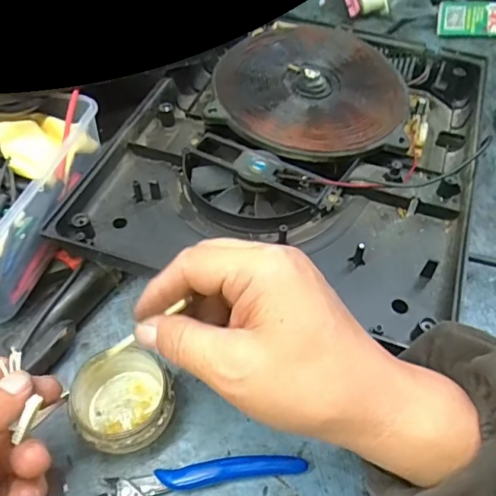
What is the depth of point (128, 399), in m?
0.306
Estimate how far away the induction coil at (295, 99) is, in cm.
47.4
